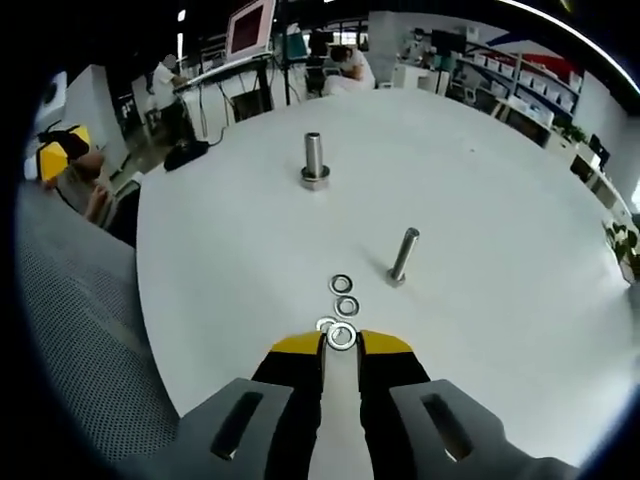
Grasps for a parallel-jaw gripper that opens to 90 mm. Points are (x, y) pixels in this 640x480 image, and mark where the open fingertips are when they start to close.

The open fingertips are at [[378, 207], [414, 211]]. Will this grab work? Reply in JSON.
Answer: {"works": false, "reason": "misses"}

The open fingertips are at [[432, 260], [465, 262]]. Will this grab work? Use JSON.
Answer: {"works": false, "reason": "misses"}

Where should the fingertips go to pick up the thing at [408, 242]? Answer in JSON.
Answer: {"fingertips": [[374, 254], [429, 263]]}

